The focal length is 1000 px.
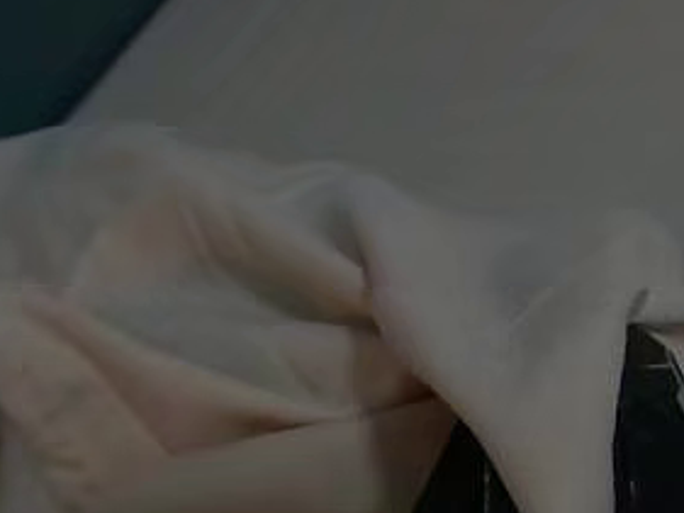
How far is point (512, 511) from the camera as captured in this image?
7.6cm

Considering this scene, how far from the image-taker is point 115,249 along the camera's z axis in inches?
5.95

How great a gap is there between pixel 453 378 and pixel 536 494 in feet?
0.049

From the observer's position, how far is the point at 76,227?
0.158 metres

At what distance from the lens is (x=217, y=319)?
136 mm

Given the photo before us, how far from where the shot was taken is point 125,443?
0.447 ft

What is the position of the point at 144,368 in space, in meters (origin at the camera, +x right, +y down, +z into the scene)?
(-0.025, 0.015, 0.134)

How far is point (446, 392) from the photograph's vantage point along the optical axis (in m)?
0.086

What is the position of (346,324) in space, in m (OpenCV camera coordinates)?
(0.001, 0.008, 0.124)

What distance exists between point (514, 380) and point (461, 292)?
26 millimetres

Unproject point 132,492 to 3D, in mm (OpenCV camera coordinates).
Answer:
(-25, 29, 129)

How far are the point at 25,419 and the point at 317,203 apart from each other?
49mm

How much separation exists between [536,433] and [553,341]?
15 mm

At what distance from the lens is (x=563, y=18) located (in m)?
0.751

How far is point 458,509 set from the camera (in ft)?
0.258

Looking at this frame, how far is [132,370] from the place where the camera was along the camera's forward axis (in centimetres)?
13.6
